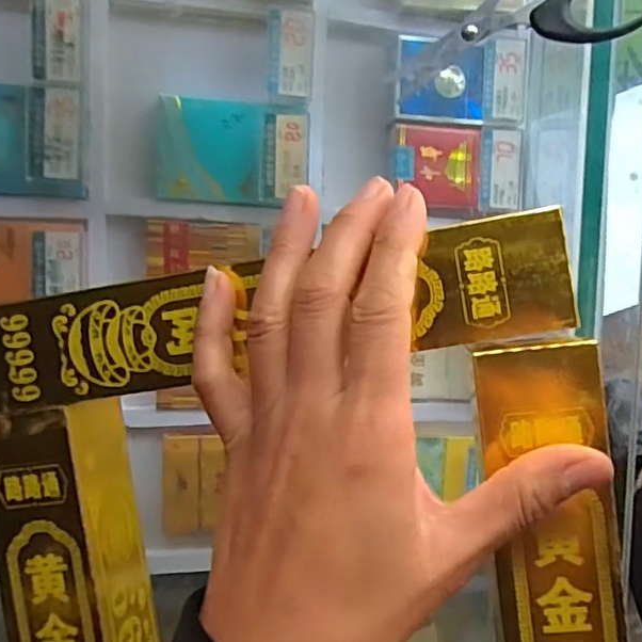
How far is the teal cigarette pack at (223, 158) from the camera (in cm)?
41.8
